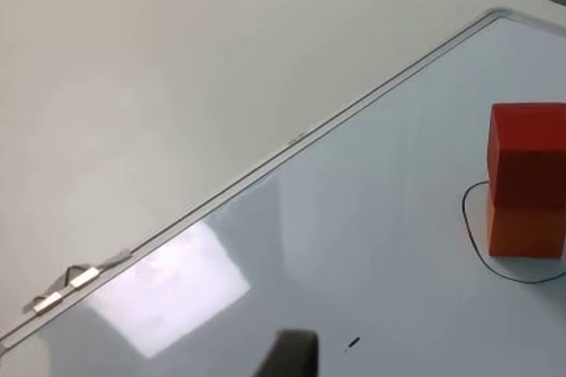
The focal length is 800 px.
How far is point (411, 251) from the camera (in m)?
0.56
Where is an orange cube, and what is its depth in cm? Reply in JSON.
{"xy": [533, 227], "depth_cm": 53.1}
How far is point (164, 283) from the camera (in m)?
0.56
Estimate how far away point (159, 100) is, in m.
0.74
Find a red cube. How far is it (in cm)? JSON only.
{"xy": [533, 156], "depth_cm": 48.9}
